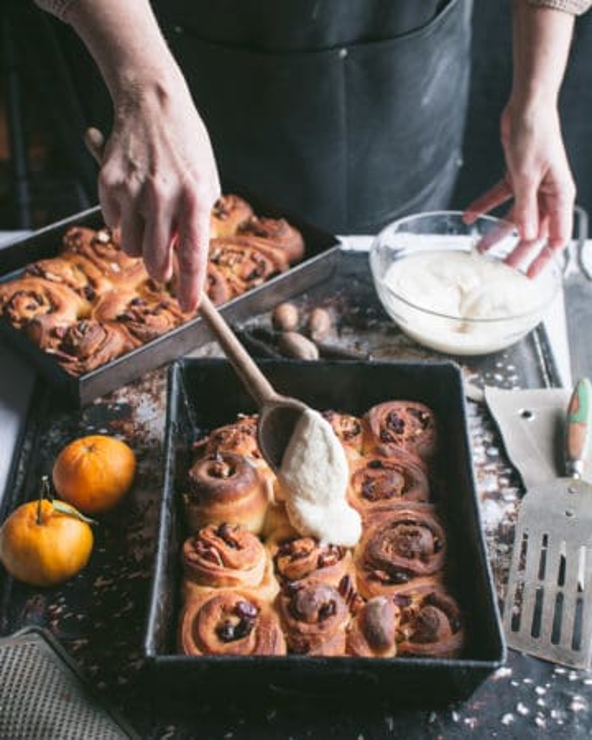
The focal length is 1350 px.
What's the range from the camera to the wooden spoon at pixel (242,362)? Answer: 953 millimetres from the camera.
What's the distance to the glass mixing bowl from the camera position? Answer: It's 1140 millimetres away.
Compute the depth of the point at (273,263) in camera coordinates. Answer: Looks like 1195 millimetres.
